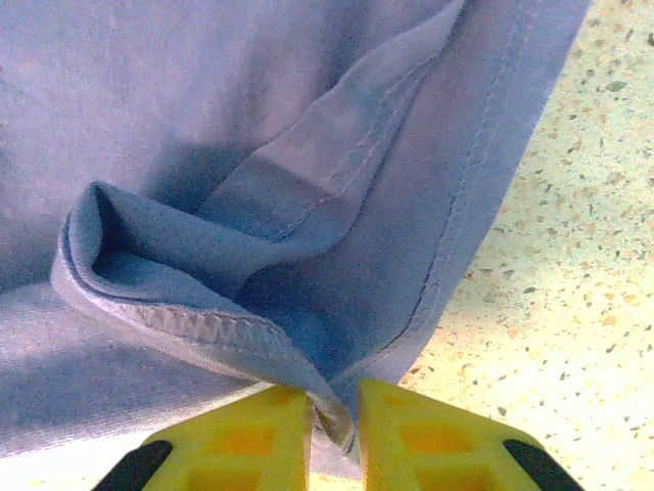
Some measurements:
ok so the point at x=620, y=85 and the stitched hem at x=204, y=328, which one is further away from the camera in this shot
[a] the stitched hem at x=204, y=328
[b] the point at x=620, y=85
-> b
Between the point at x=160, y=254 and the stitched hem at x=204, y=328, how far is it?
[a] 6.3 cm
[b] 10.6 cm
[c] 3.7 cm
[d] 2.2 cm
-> d
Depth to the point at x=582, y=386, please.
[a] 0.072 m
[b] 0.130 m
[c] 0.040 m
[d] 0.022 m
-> b
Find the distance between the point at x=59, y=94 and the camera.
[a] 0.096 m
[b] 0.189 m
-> a
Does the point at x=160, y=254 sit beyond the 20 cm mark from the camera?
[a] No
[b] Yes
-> a
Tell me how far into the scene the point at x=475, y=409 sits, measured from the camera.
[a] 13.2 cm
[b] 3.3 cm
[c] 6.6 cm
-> a
